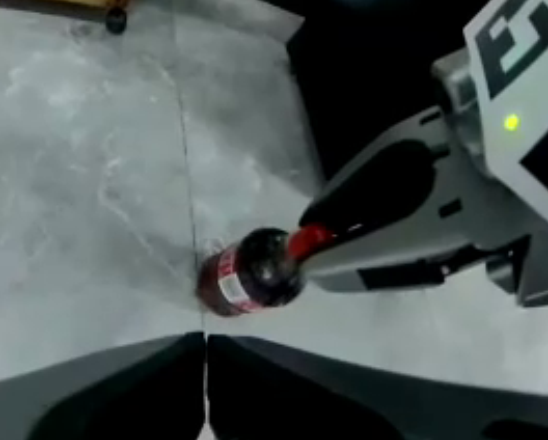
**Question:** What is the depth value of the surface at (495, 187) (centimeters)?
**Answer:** 11.7

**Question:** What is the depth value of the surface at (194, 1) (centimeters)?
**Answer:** 54.6

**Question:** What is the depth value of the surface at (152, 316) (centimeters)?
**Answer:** 28.8

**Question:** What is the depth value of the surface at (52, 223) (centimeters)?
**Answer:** 26.1

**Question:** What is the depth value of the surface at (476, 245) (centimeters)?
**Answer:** 11.4

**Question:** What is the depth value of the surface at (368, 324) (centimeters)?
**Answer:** 44.9

